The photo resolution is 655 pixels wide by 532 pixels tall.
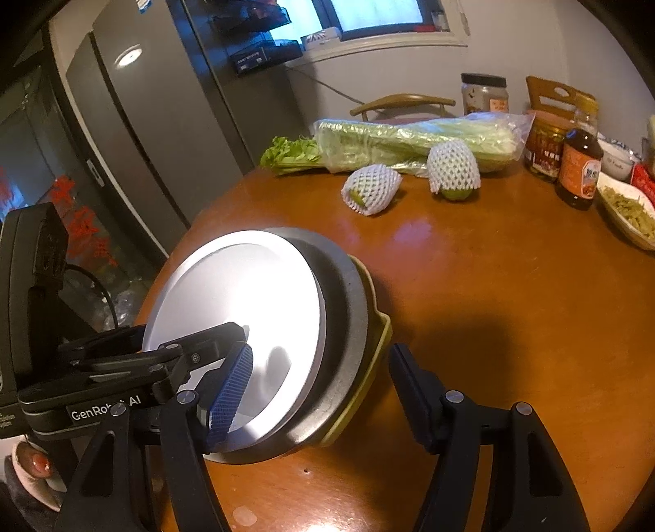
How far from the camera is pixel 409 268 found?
211 millimetres

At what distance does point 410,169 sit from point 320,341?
0.974 feet

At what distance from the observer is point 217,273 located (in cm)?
14.3

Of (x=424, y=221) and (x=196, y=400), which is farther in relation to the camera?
(x=424, y=221)

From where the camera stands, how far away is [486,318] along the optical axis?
15.9 cm

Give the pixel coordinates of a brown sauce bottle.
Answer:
(579, 168)

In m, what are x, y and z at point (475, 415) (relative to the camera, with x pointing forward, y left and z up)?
(0.061, -0.048, -0.043)

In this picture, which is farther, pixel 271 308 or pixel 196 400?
pixel 271 308

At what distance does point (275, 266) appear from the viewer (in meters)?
0.127

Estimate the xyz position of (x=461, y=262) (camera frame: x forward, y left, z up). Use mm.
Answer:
(199, -122, 16)

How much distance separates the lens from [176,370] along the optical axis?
9.2 centimetres

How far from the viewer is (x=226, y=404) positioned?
78 mm

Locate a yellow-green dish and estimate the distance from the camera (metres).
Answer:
(375, 348), 0.110 metres

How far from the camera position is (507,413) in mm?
63

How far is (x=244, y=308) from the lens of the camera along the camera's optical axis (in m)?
0.150

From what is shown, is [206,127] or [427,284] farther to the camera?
[206,127]

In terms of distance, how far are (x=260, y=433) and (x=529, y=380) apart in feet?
0.547

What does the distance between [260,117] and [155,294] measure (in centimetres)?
87.3

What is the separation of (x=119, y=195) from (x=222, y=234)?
1.374 meters
